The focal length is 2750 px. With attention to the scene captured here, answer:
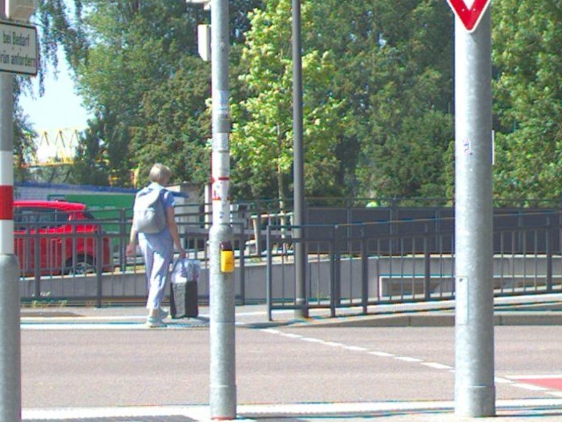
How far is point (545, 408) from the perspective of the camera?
17562 mm

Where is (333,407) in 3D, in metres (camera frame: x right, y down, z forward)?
(0.35, 1.29, 18.07)

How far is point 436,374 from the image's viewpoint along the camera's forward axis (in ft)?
69.7

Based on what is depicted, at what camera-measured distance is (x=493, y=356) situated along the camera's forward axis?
75.6 feet

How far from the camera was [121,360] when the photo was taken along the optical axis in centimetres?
2197

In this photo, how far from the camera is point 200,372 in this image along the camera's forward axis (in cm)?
2107

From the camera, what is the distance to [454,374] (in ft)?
69.9

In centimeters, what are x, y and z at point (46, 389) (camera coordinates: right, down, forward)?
(-166, 125, 1947)

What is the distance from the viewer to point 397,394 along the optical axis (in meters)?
19.4

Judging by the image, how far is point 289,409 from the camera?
58.0 ft

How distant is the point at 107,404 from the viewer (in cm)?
1828
